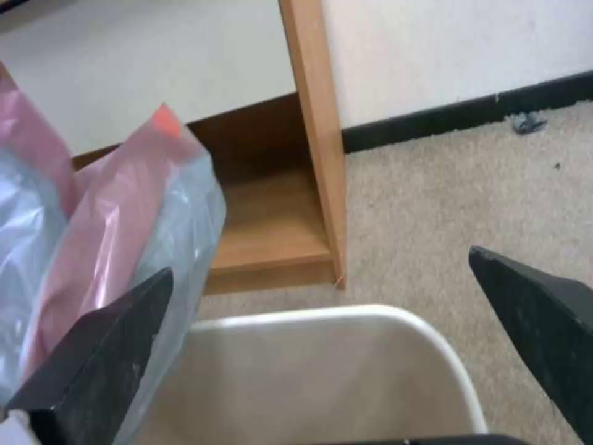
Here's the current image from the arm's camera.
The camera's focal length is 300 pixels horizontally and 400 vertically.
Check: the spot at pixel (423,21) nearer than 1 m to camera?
Yes.
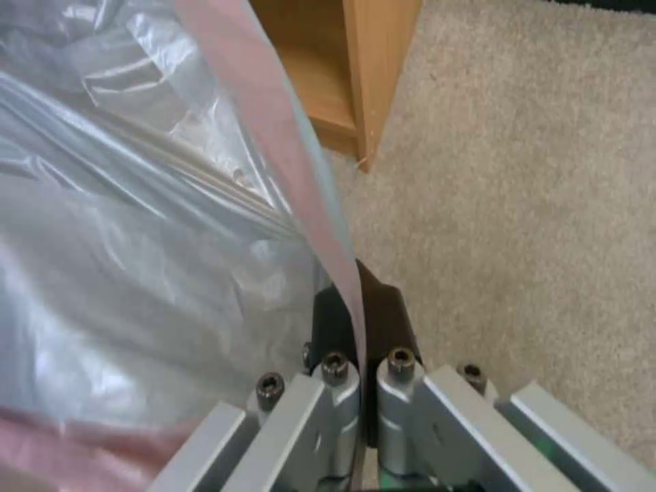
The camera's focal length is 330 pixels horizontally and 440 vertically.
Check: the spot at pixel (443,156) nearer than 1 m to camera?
Yes.
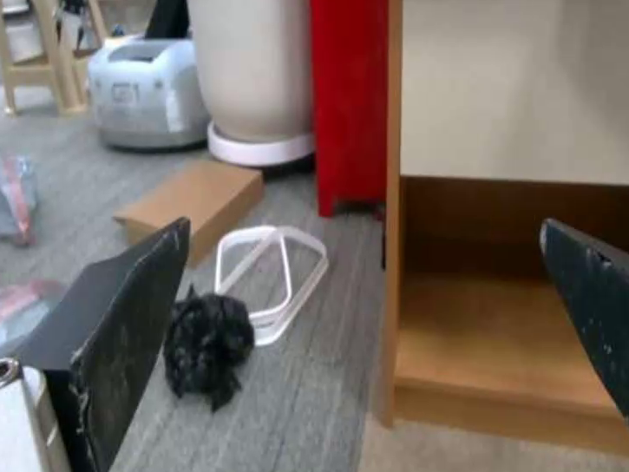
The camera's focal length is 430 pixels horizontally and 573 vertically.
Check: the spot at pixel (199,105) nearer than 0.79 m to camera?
No.
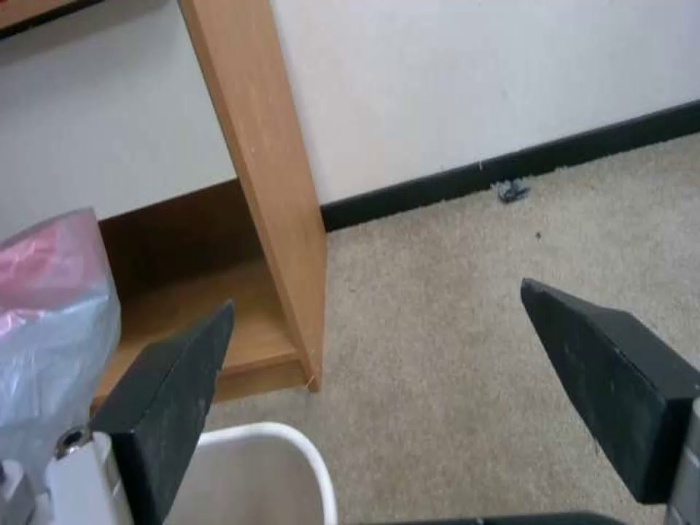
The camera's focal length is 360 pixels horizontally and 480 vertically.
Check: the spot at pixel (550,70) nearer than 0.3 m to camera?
No.
